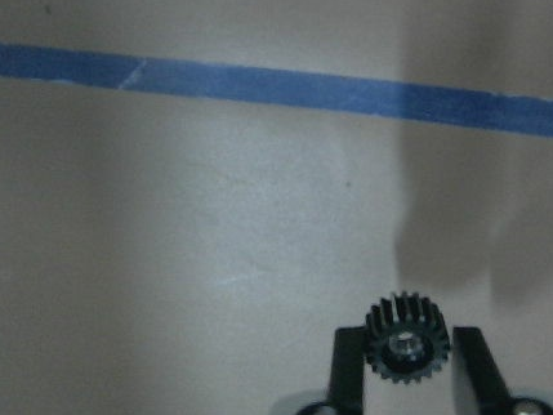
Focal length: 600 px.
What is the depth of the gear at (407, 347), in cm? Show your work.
True size ≈ 2.2 cm
Opposite edges: (407, 294), (407, 382)
Apparent size = 382 - 294 = 88 px
Depth = focal length × true size / apparent size = 600 × 2.2 / 88 = 15.0 cm
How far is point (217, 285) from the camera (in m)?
0.187
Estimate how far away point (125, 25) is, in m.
0.163
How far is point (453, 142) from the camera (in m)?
0.160
